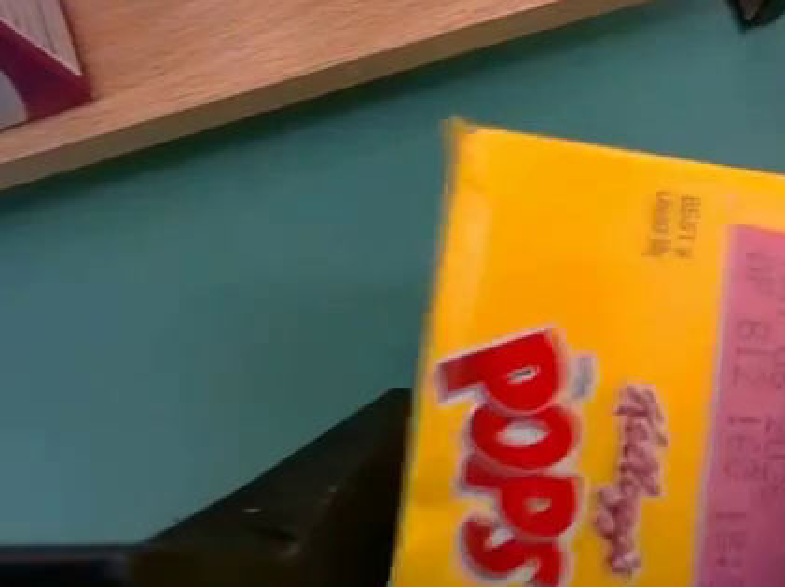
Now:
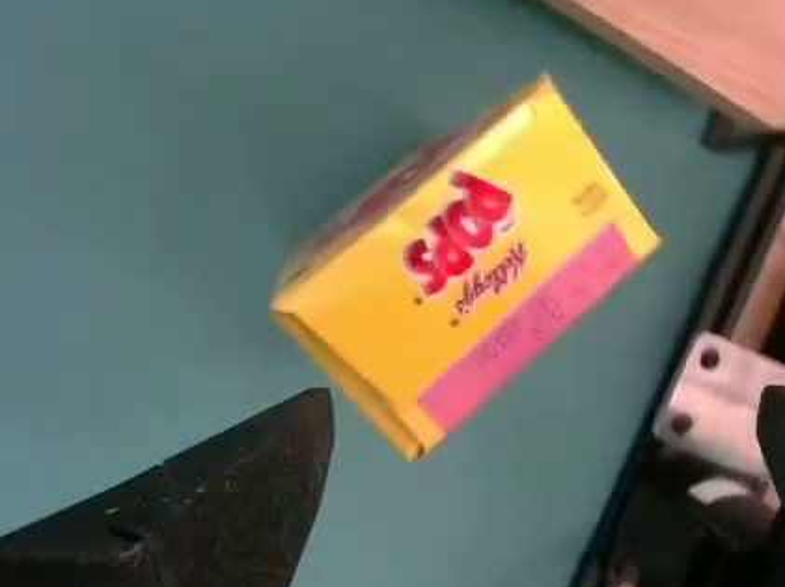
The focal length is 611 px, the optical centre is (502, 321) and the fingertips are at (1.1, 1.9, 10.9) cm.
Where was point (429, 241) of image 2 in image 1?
[484, 510]
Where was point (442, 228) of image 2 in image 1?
[487, 474]
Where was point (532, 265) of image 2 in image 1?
[673, 397]
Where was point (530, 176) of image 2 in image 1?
[555, 273]
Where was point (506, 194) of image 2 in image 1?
[538, 341]
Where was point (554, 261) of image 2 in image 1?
[704, 360]
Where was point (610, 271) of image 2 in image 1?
out of view
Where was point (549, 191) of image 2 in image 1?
[602, 268]
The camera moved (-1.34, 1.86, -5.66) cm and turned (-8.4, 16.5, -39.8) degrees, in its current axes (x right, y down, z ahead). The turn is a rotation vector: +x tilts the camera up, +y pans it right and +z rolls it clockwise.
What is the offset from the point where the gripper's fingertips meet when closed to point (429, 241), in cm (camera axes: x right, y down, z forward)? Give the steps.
In image 1: (484, 510)
Lens distortion: small
Without the rotation = (484, 510) rotated by (8.4, -16.5, 39.8) degrees = (223, 314)
Disparity in x = 223 - 429 = -206 px
Pixels from centre = 223 - 502 = -279 px
Depth = (focal length · move right - pixels from centre · move ahead) / disparity = (611 · (-1.34) - (-279) · (-5.66)) / (-206) = (-818.74 - 1579.14) / (-206) = -2397.88 / (-206) = 11.6 cm
Right of the camera = (x - centre x) · depth / focal length = (429 - 502) · 11.6 / 611 = -1.4 cm
Down from the camera = (y - centre y) · depth / focal length = (241 - 321) · 11.6 / 611 = -1.5 cm
From the fingertips = (right, down, depth) - fingertips = (-1.4, -1.5, 11.6) - (1.1, 1.9, 10.9) = (-2.5, -3.4, 0.7) cm
Between the fingers? no
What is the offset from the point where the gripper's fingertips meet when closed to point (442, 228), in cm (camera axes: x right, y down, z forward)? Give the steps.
In image 1: (487, 474)
Lens distortion: small
Without the rotation = (487, 474) rotated by (8.4, -16.5, 39.8) degrees = (250, 287)
Disparity in x = 250 - 442 = -192 px
Pixels from centre = 250 - 502 = -252 px
Depth = (focal length · move right - pixels from centre · move ahead) / disparity = (611 · (-1.34) - (-252) · (-5.66)) / (-192) = (-818.74 - 1426.32) / (-192) = -2245.06 / (-192) = 11.7 cm
Right of the camera = (x - centre x) · depth / focal length = (442 - 502) · 11.7 / 611 = -1.1 cm
Down from the camera = (y - centre y) · depth / focal length = (228 - 321) · 11.7 / 611 = -1.8 cm
From the fingertips = (right, down, depth) - fingertips = (-1.1, -1.8, 11.7) - (1.1, 1.9, 10.9) = (-2.2, -3.7, 0.8) cm
Between the fingers? no
